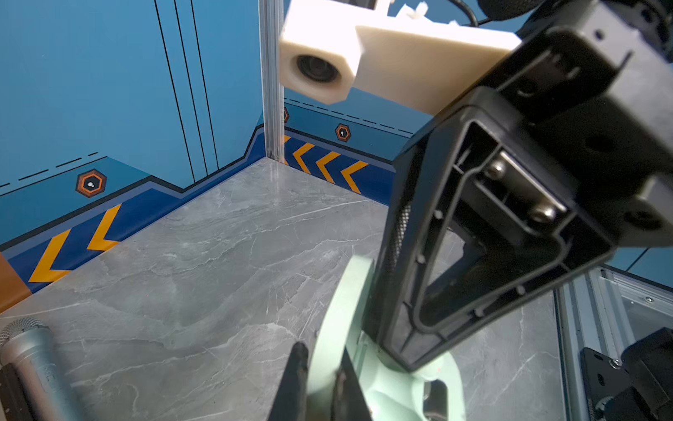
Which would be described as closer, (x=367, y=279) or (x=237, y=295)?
(x=367, y=279)

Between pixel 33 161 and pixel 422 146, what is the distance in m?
0.536

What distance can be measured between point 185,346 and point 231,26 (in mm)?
586

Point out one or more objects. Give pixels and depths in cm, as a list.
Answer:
- raised lid (345, 299): 9.2 cm
- empty socket (435, 399): 10.0 cm

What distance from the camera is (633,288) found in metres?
0.556

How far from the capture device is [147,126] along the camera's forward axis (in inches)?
19.70

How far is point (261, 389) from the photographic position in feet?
1.158

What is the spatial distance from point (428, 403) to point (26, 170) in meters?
0.558

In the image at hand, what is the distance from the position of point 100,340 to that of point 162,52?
17.65 inches

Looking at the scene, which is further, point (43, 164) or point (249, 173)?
point (249, 173)

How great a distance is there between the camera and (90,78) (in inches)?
15.69

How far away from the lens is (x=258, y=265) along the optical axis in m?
0.497

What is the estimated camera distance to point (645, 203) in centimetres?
8.4

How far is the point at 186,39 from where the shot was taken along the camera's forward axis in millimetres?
508

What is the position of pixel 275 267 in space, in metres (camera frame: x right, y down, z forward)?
(-0.112, 0.095, 0.497)

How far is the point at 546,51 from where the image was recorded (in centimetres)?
8.2

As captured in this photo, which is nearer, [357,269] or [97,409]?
[357,269]

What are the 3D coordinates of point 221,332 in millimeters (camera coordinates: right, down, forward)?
(-166, 163, 400)
